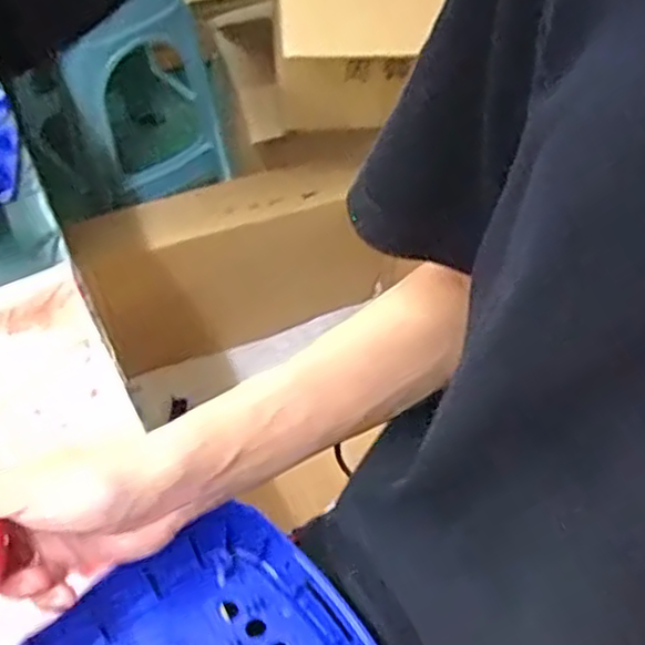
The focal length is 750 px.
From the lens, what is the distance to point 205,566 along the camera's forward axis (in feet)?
1.372

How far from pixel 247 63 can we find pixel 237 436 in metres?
1.125

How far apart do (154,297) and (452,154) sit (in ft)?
3.250

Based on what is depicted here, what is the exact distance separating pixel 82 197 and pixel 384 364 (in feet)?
5.329

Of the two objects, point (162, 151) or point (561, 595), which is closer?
point (561, 595)

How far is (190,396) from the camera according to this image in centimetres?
138.5

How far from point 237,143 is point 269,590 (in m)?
1.333

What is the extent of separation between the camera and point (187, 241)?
1.225 m

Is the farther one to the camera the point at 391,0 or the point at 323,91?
the point at 323,91

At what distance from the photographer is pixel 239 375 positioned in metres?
1.427

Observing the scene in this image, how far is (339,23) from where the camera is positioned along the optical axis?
0.996 meters

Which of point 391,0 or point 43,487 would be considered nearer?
point 43,487

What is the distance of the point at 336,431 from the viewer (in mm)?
414

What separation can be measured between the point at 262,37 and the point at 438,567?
1183 millimetres

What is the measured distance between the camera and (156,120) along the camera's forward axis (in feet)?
6.358

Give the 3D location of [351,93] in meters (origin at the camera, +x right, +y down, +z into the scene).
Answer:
(0.046, -0.351, 1.256)

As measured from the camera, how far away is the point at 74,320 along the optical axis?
53.0 centimetres

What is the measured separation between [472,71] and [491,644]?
29.1 centimetres

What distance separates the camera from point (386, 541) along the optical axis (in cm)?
43.0

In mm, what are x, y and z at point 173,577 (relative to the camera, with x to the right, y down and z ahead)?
(-86, 147, 416)

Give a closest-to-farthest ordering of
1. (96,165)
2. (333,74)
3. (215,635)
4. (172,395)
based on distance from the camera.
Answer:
(215,635) → (333,74) → (172,395) → (96,165)

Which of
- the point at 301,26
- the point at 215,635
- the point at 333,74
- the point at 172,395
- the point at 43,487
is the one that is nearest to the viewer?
the point at 43,487

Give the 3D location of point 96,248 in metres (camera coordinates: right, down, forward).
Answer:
(-0.350, -0.108, 1.199)
